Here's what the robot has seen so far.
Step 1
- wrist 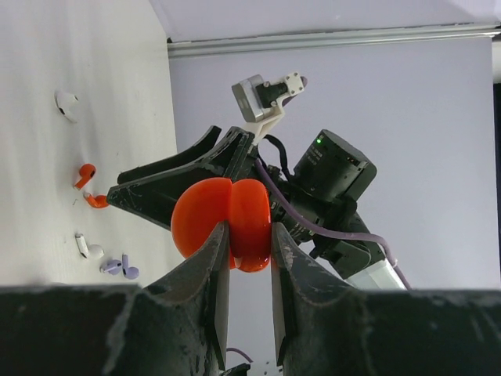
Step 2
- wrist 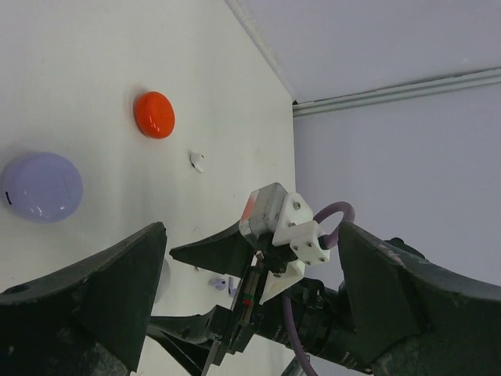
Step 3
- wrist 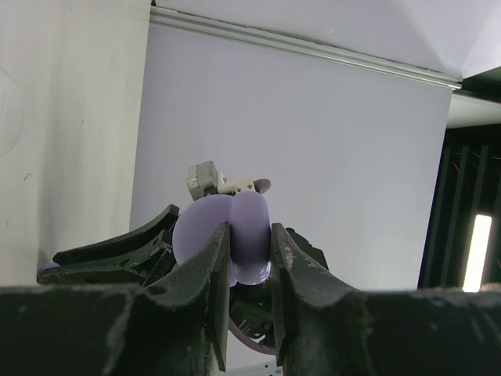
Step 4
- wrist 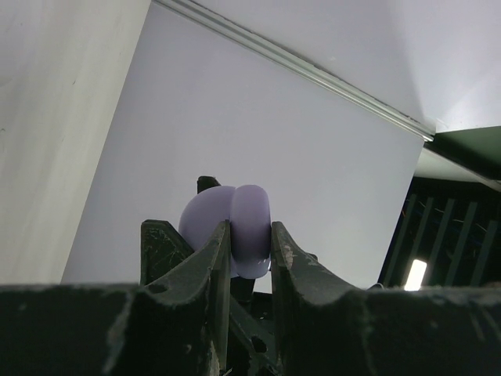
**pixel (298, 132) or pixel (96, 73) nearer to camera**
pixel (96, 73)

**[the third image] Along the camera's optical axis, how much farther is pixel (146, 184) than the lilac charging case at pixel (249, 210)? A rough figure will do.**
about 64 centimeters

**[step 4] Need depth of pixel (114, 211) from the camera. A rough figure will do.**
about 70 centimeters

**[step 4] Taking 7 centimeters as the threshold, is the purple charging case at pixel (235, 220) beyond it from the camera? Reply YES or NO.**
YES

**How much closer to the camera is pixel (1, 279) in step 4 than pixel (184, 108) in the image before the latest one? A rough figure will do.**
55 centimeters

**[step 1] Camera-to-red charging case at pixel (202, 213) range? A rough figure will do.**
about 15 centimeters

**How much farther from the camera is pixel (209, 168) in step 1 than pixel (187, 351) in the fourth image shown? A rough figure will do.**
19 centimeters

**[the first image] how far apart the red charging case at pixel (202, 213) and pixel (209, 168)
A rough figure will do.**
about 10 centimeters

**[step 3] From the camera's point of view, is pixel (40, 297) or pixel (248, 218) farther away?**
pixel (248, 218)

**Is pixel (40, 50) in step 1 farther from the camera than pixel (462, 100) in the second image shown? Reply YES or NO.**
NO

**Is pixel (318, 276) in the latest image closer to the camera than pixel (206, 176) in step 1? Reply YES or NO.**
YES

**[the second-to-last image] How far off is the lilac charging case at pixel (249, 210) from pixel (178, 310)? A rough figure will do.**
about 10 centimeters

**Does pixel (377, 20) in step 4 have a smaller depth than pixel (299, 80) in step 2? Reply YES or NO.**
YES

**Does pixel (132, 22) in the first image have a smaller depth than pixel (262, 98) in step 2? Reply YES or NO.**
YES

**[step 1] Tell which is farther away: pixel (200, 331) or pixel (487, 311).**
pixel (200, 331)

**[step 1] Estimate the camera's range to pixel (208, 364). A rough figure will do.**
about 8 centimeters

